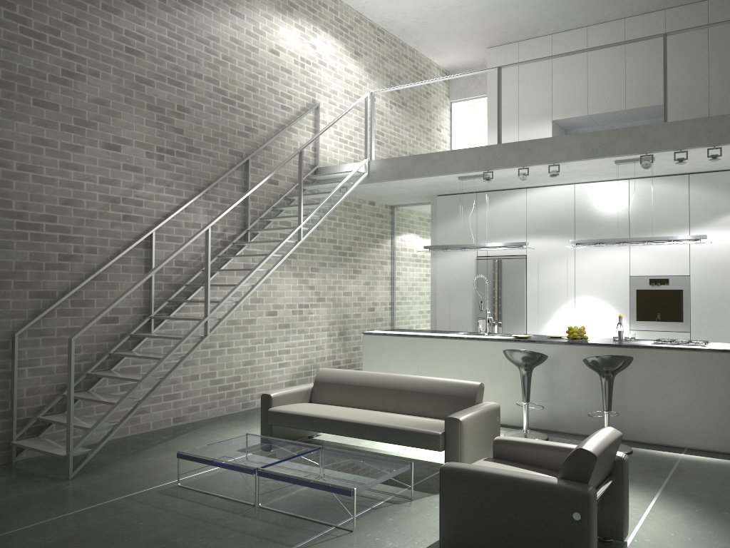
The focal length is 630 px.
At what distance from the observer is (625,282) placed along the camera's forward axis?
8.24 meters

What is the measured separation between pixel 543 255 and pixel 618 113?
3.39 meters

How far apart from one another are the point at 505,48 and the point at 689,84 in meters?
3.22

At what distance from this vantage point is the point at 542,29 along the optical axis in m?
10.8

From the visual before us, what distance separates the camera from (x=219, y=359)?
7601 mm

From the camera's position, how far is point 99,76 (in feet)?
20.7

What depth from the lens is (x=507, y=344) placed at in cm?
712

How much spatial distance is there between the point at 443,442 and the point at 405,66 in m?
8.24

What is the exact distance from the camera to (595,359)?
5.94m

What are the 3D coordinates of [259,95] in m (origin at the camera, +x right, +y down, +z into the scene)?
(-1.37, -2.33, 8.23)

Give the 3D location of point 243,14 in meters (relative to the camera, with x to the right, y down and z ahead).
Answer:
(-1.54, -3.28, 8.00)

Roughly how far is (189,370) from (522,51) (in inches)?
319

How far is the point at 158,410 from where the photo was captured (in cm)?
685

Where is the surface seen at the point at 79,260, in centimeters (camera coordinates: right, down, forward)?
(-275, -13, 610)

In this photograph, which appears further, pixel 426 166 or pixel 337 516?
pixel 426 166

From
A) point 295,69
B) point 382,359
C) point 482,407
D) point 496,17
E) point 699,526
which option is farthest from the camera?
point 496,17

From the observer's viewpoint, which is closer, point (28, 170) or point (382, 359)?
point (28, 170)

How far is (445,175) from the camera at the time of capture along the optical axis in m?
8.09

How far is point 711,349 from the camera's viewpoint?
601cm

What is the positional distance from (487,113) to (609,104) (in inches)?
84.0

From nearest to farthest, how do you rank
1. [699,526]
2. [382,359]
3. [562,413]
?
1. [699,526]
2. [562,413]
3. [382,359]

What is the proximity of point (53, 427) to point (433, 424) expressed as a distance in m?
3.52

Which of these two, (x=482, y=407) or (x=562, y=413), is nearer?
(x=482, y=407)
